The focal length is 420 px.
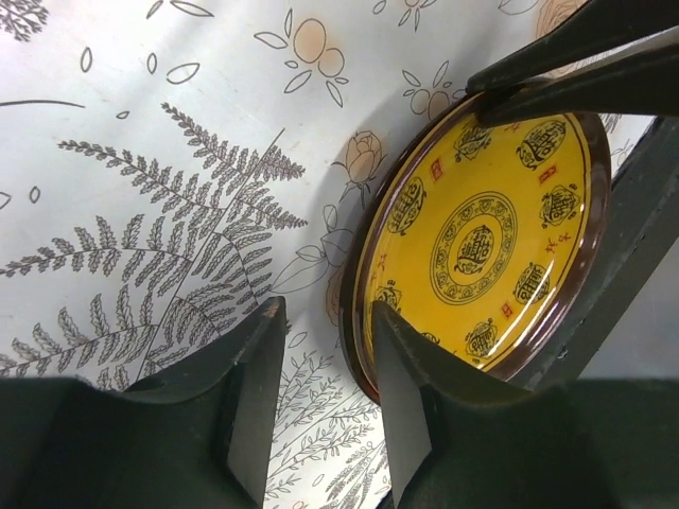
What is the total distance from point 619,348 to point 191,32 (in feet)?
1.314

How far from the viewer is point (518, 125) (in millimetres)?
167

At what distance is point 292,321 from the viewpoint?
167 mm

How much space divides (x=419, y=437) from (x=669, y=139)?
312 mm

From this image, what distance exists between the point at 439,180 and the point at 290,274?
0.069 m

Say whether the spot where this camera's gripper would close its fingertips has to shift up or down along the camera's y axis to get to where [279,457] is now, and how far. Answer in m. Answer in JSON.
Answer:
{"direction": "down", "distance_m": 0.074}

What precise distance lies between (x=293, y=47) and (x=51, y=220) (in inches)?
3.40

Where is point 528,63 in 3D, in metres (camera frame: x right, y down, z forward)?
(0.057, -0.056, 0.118)

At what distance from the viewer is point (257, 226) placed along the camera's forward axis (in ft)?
0.473

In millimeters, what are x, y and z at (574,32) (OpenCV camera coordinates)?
(61, -57, 104)

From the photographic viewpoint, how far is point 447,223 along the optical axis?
0.175 meters

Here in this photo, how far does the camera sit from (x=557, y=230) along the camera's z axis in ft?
0.685

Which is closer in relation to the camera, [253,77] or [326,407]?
[253,77]

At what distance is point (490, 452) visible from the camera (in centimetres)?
4.8

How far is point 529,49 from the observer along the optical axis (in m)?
0.117

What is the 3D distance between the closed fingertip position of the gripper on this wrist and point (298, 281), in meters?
0.019

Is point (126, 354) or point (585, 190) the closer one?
point (126, 354)

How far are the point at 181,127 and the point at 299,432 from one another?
0.141 metres

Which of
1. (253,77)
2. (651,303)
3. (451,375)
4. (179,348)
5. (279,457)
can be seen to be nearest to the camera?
(451,375)

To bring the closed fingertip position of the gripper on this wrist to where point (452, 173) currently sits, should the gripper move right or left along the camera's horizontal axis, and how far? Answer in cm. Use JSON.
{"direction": "right", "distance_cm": 5.0}

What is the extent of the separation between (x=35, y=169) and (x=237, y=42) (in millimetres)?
65

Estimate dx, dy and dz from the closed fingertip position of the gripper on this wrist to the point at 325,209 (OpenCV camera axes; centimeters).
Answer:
(-0.1, -3.6, 0.6)

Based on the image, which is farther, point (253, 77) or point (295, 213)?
point (295, 213)

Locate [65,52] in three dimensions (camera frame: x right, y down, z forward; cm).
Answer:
(-6.6, -5.1, 10.1)

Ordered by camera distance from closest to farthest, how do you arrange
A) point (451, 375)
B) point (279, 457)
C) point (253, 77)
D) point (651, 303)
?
point (451, 375) < point (253, 77) < point (279, 457) < point (651, 303)

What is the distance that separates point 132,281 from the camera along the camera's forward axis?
12.9 cm

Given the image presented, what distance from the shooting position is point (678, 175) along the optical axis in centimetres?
29.4
